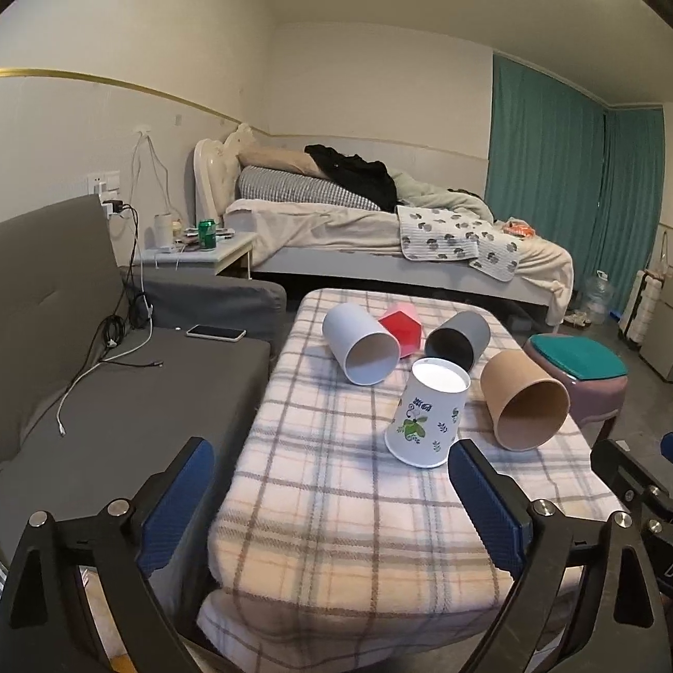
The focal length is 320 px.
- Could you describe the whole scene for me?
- This is a lived-in room with a table under a plaid cloth in the middle, holding several cup-like containers, most of them tipped over. A grey sofa stands on the left, and an unmade bed is at the back. The dark jaws of a gripper reach in from the bottom of the view.
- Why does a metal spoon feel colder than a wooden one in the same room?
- Metal conducts heat away from your hand faster than wood does, so it feels colder even at the same temperature.
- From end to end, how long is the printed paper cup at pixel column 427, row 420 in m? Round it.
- roughly 0.10 m
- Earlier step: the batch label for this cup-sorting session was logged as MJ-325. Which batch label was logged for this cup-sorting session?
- The batch label logged was MJ-325.
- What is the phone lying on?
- The phone is lying on the seat of the grey sofa.
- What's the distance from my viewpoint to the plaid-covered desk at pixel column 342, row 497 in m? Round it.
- roughly 0.24 m
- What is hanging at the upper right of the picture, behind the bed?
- Those are teal curtains.
